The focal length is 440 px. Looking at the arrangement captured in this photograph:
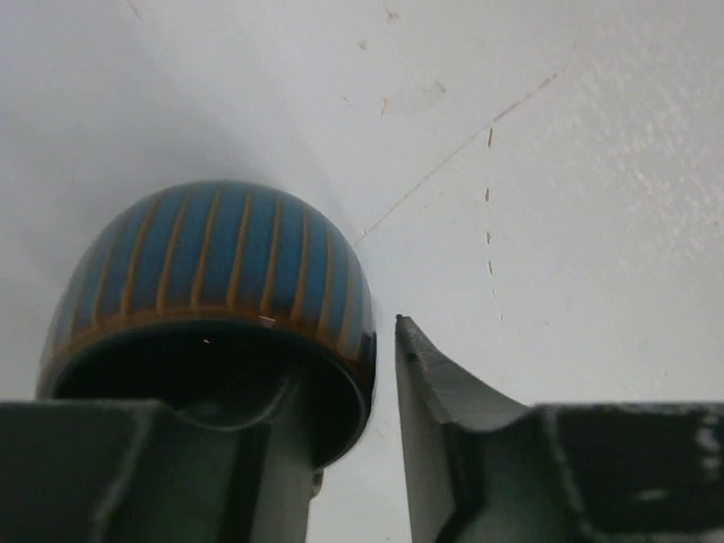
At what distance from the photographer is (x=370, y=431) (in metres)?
0.18

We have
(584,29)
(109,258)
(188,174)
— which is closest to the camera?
(109,258)

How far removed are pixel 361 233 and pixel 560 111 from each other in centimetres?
7.8

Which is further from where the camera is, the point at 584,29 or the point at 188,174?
the point at 188,174

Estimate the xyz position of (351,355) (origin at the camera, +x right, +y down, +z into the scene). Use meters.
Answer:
(-0.004, 0.021, 0.113)

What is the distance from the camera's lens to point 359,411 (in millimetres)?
121

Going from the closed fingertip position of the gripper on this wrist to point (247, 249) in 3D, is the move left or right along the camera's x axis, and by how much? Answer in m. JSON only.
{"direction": "left", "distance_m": 0.026}

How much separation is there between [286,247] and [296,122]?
0.06m

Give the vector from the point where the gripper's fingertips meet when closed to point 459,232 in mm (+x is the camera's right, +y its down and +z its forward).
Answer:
(35, -33, 8)

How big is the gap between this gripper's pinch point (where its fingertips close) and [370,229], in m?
0.04

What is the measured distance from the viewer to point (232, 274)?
0.328 ft

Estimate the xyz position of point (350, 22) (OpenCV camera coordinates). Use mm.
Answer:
(-5, -81, 140)

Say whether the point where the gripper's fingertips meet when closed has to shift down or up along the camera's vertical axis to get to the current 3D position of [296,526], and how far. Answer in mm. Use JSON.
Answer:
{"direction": "down", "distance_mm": 31}

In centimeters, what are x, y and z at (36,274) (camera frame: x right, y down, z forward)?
(-12.9, 0.0, 17.2)

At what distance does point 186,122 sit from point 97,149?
0.04 metres

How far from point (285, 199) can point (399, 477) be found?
132 mm

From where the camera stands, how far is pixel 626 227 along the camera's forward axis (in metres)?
0.15

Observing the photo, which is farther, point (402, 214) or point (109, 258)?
point (402, 214)

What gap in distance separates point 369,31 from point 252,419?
0.409ft

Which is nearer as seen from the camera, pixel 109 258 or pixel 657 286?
pixel 109 258

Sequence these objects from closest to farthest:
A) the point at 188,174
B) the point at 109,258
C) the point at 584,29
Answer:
the point at 109,258
the point at 584,29
the point at 188,174

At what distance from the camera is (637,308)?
162 millimetres

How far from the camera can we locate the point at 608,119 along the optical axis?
0.14 metres

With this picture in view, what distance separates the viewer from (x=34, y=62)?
14.9cm

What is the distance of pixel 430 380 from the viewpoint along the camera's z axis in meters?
0.09

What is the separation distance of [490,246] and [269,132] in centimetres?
8.7

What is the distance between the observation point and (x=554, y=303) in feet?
0.54
